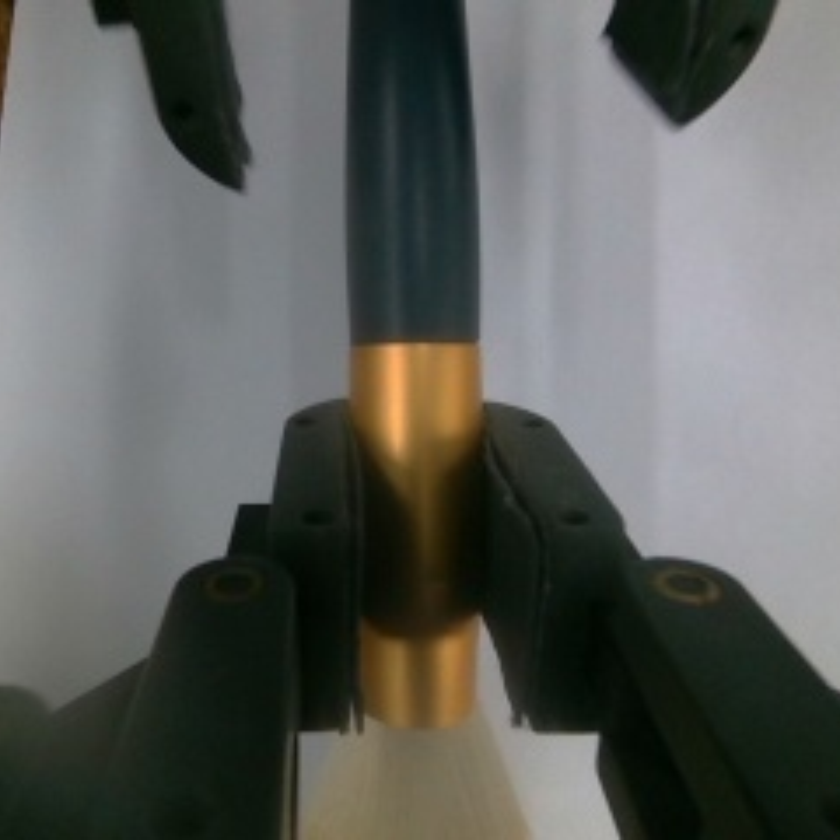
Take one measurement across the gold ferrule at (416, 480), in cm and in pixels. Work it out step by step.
Actual span ≈ 4.6 cm
Opposite edges: (416, 344), (416, 726)
Span in pixels = 726 − 344 = 382 px
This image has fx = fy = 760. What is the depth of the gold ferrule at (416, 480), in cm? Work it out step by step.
Distance = focal length × actual span / span in pixels = 760 × 4.6 / 382 = 9.2 cm
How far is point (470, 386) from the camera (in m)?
0.089
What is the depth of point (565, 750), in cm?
14.6
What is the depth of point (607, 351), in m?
0.152
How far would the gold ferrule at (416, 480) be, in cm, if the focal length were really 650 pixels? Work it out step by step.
Distance = focal length × actual span / span in pixels = 650 × 4.6 / 382 = 7.8 cm
